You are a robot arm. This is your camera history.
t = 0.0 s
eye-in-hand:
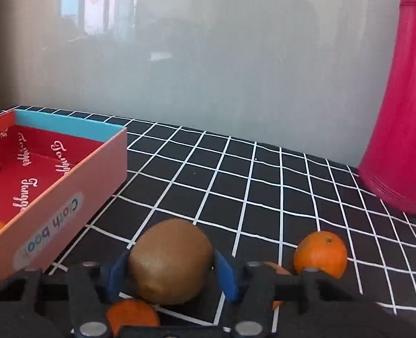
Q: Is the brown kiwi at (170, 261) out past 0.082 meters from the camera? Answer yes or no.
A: yes
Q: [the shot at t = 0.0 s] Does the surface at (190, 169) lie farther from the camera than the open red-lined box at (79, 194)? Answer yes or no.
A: yes
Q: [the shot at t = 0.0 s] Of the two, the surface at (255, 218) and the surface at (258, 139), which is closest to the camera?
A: surface at (255, 218)
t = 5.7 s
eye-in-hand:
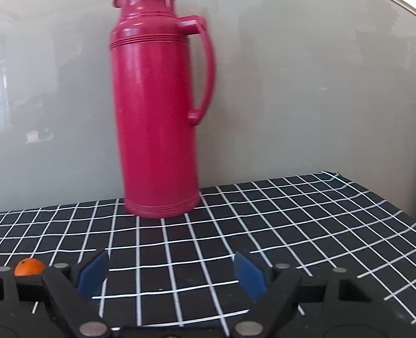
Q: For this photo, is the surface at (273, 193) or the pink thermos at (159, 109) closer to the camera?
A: pink thermos at (159, 109)
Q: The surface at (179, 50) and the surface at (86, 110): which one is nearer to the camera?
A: surface at (179, 50)
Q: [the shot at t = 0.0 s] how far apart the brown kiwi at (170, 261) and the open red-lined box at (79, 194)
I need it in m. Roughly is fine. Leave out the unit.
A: 0.10
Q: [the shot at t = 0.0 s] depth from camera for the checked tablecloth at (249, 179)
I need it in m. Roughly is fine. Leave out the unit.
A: 0.30
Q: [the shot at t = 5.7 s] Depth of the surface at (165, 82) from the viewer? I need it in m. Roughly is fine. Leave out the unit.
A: 0.36
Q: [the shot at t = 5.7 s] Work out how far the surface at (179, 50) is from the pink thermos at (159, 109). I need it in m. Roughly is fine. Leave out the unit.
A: 0.09
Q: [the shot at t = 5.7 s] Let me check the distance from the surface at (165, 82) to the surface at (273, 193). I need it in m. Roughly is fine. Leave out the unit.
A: 0.28
